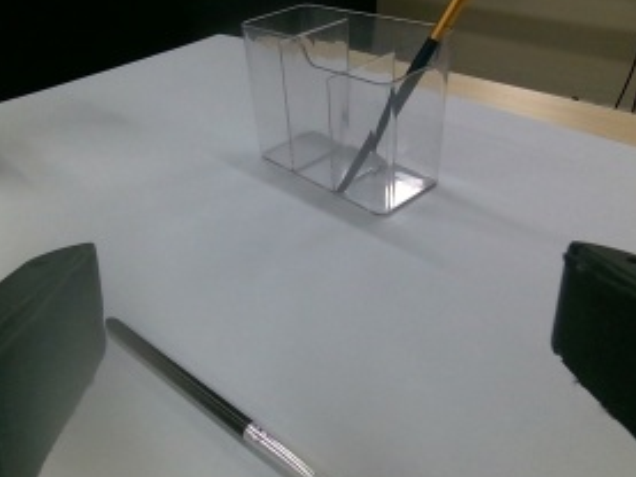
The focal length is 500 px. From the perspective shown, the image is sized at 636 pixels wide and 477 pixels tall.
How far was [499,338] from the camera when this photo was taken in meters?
0.229

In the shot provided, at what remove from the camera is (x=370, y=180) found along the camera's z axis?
0.979ft

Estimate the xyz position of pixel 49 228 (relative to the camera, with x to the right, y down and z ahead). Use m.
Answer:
(-0.182, -0.007, 0.325)

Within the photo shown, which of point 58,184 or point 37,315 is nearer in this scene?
point 37,315

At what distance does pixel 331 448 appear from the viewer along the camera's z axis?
190 millimetres

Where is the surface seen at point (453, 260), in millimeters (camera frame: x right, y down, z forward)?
(72, 12, 274)

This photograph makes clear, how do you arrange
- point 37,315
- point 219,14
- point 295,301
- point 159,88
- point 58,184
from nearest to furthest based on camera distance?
point 37,315, point 295,301, point 58,184, point 159,88, point 219,14

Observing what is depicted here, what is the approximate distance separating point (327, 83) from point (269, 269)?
0.112 meters

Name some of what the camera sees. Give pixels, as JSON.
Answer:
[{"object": "clear plastic organizer", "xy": [347, 104]}]

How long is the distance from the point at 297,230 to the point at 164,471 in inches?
6.23

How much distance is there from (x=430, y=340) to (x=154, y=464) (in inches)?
5.00

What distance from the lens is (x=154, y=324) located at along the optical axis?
0.813 feet

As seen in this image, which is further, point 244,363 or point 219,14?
point 219,14

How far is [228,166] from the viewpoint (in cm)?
37.6

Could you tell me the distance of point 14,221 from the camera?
335mm

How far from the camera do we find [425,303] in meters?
0.249

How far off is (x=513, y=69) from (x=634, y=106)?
13.20 inches

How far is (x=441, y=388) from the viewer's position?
0.209 m
